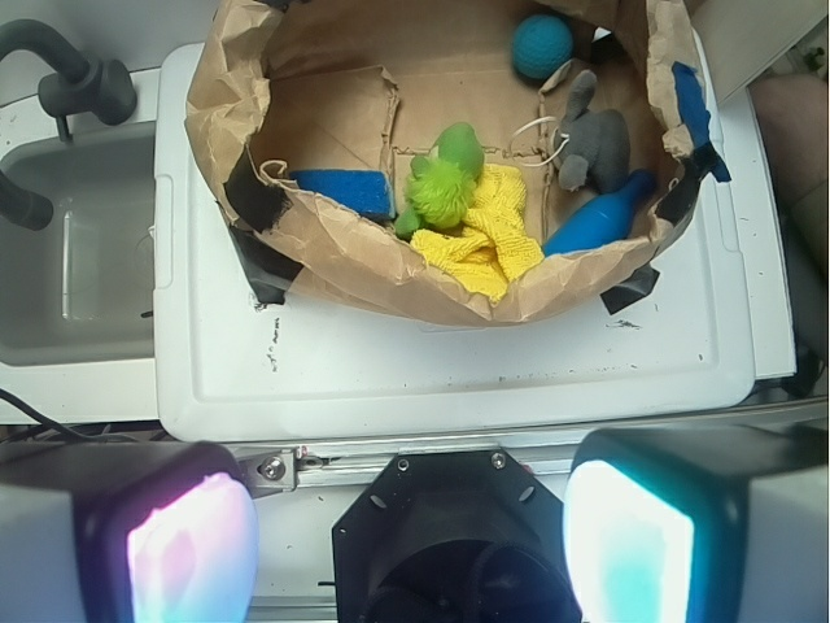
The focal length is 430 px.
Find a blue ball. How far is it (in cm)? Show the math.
Position in the image: (542, 48)
Edge pixels: (511, 48), (573, 48)
Size in the image = 573 - 511 = 62 px
Actual size ≈ 4.0 cm
Distance from the camera = focal length * actual size / size in the image = 430 * 4.0 / 62 = 27.7 cm
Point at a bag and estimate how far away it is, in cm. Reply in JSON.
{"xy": [337, 255], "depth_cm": 17.3}
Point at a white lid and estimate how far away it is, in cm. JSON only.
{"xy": [453, 371], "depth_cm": 28.7}
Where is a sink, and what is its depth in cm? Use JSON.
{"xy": [70, 255], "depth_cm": 38.3}
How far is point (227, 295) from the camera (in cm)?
29.9
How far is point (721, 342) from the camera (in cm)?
27.9
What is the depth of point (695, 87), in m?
0.183
